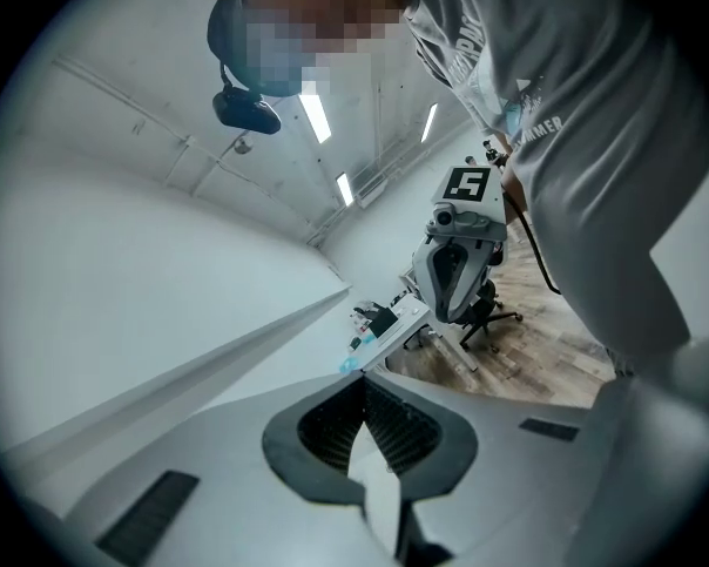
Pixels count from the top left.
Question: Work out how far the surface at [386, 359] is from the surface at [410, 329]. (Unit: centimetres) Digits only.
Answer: 168

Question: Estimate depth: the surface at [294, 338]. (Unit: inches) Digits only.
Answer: 56

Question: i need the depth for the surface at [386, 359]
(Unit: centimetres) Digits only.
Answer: 274

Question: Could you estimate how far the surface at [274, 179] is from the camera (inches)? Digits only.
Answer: 88

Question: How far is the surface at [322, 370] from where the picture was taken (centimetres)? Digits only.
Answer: 136

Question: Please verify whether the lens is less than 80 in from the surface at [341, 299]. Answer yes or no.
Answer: no

